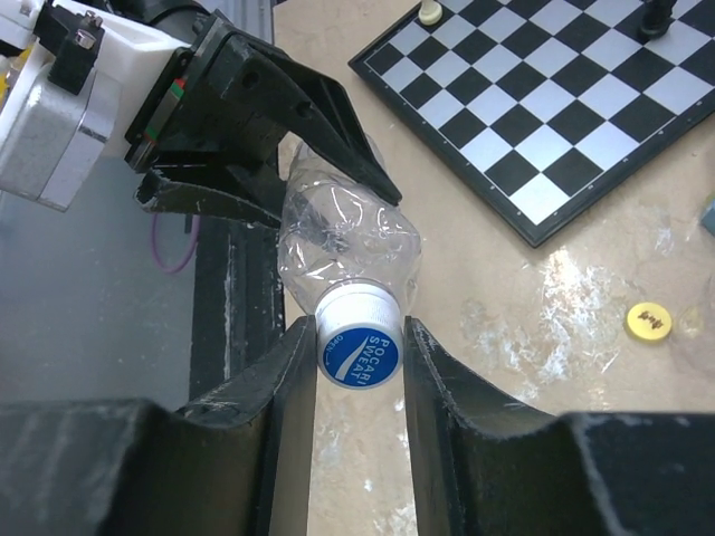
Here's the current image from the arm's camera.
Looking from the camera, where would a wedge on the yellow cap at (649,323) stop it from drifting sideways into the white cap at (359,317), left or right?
Left.
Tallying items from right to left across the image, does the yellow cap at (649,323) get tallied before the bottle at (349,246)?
Yes.
